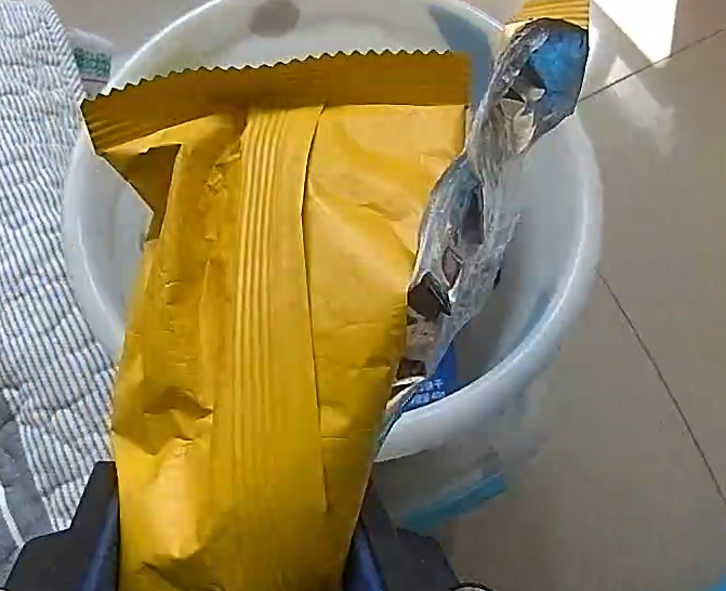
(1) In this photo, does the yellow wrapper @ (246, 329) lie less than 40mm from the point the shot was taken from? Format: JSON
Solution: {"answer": false}
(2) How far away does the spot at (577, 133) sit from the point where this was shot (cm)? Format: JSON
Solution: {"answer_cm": 22}
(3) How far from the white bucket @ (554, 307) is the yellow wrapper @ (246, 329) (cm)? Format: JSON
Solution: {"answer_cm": 13}
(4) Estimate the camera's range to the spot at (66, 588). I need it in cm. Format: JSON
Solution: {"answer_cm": 7}
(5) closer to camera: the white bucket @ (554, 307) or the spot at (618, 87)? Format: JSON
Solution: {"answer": "white bucket @ (554, 307)"}
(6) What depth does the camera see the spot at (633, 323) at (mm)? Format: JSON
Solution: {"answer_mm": 506}
